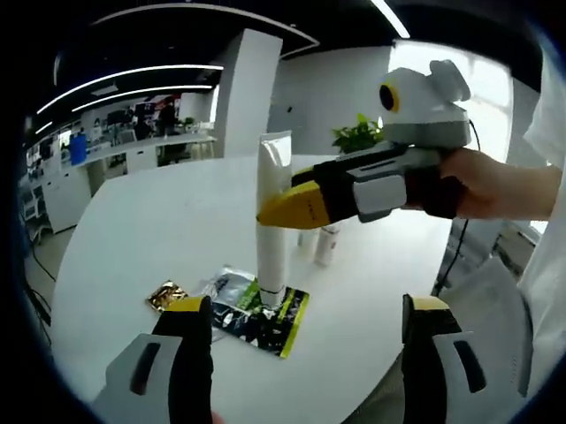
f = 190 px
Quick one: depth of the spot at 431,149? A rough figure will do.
0.10 m
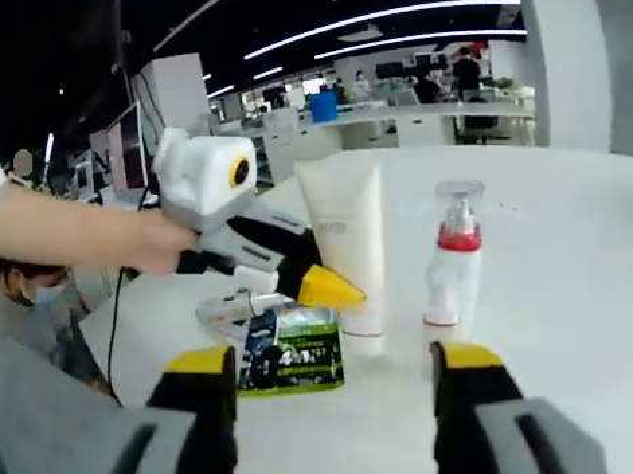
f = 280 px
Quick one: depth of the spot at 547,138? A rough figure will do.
1.76 m
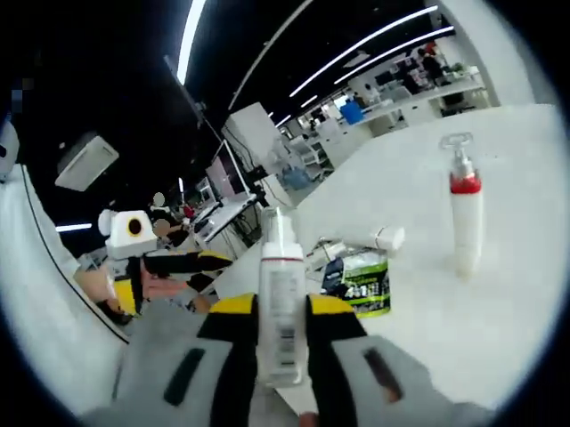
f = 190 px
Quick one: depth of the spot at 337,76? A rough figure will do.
4.39 m
